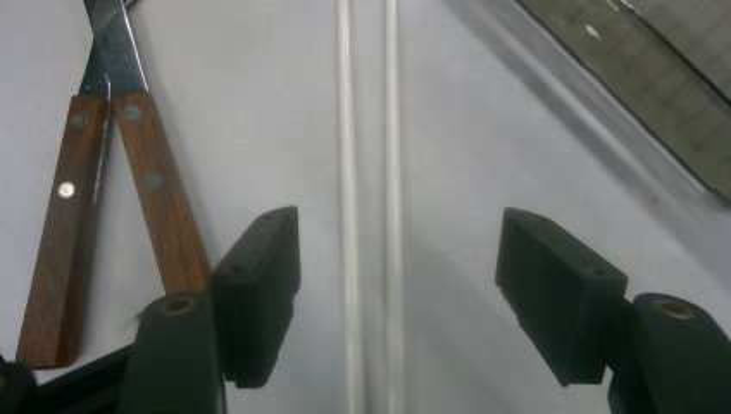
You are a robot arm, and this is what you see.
The distance of pixel [681, 254] from the wooden-handled knife at pixel [161, 199] is about 194 mm.
In this image, the depth of pixel [290, 297] is roughly 91 mm.
As far as I can tell, pixel [223, 306] is 67 mm from the camera.
The depth of the wooden-handled knife at pixel [161, 199] is 133 mm.
As the crow flies, pixel [223, 306] to pixel [107, 163] is 113 mm.
Measured point to point, pixel [290, 297] and pixel [592, 125] are 136 mm apart.
The camera is separated from pixel [592, 125] by 150 mm.
